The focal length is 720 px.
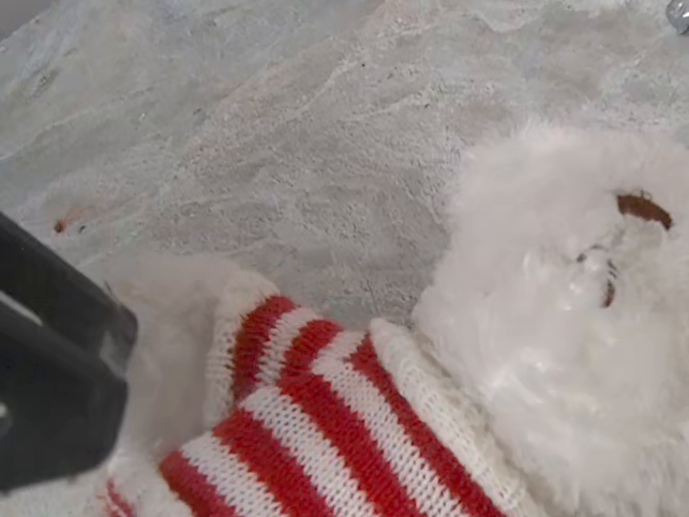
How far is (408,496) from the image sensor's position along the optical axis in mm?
163

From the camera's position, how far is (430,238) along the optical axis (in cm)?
32.2

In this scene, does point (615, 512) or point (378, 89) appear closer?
point (615, 512)

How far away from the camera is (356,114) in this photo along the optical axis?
1.276 feet

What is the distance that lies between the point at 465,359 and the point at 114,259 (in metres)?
0.259

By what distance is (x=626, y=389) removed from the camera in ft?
0.529

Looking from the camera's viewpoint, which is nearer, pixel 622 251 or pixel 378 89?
pixel 622 251

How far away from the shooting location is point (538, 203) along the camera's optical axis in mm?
185

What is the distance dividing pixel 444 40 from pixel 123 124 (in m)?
0.190

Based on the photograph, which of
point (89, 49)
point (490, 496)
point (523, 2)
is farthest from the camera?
point (89, 49)

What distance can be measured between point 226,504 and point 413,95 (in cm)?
25.8

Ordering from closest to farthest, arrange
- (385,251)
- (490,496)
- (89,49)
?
(490,496) < (385,251) < (89,49)

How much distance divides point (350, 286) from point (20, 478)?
0.216 meters

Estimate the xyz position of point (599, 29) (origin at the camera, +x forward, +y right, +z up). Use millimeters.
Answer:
(357, 129, 106)

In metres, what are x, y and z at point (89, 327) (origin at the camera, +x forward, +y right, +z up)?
(0.145, -0.045, -0.013)

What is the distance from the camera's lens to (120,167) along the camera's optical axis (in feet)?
1.433

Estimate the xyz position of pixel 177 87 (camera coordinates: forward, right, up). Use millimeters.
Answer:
(463, -90, 89)

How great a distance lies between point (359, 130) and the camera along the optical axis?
38.1cm

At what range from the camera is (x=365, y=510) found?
0.532ft

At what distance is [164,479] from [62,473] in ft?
0.200

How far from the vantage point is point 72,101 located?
0.494m
